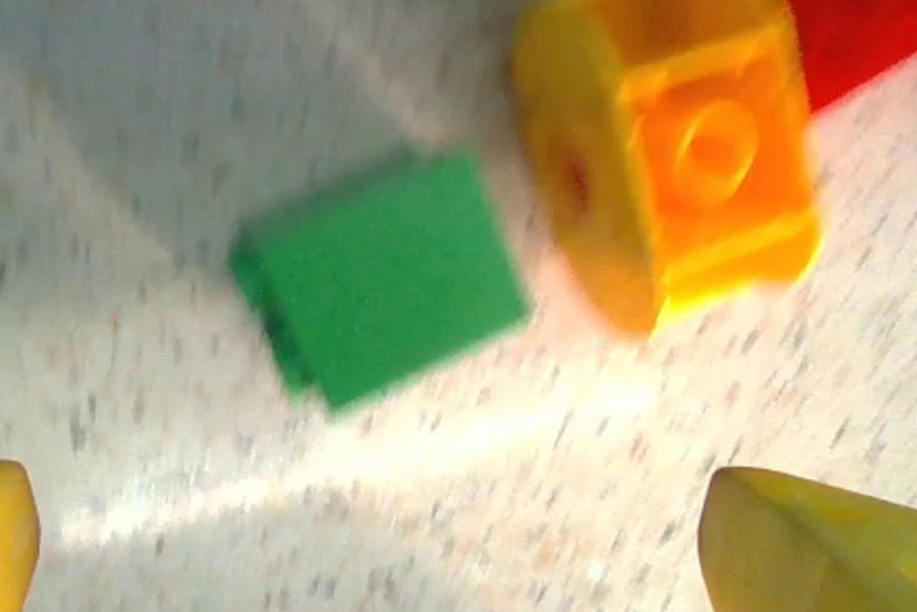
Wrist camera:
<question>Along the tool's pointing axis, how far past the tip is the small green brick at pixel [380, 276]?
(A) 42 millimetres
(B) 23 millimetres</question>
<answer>A</answer>
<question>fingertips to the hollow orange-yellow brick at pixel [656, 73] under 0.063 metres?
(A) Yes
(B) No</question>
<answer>B</answer>
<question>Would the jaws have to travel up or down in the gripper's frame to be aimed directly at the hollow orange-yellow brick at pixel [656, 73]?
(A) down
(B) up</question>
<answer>B</answer>
